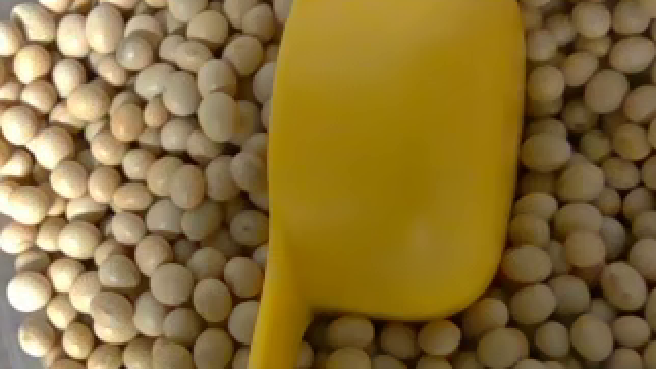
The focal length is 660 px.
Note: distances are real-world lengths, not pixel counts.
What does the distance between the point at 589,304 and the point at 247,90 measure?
6.5 cm

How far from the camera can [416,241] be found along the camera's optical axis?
101 mm

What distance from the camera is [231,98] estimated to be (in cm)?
10.9

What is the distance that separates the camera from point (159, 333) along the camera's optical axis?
0.342ft

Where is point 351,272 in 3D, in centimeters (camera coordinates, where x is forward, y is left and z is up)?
(10.2, -0.3, -1.3)

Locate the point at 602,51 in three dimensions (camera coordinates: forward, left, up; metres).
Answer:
(0.115, -0.043, 0.021)

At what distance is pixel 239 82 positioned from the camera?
11.2 centimetres

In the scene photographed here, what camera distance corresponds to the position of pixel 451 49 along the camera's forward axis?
0.328ft

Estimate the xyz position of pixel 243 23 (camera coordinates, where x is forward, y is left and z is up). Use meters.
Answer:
(0.112, 0.014, 0.027)

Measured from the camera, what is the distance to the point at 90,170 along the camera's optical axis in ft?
0.362

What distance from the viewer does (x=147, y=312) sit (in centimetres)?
10.5

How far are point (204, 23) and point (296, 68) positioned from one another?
2.1cm

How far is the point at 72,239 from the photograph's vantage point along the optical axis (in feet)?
0.347

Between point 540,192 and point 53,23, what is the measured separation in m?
0.087

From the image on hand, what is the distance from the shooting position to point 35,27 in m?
0.110

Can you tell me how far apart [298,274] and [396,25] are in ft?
0.129

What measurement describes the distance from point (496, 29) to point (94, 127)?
0.216ft

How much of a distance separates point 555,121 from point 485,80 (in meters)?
0.021
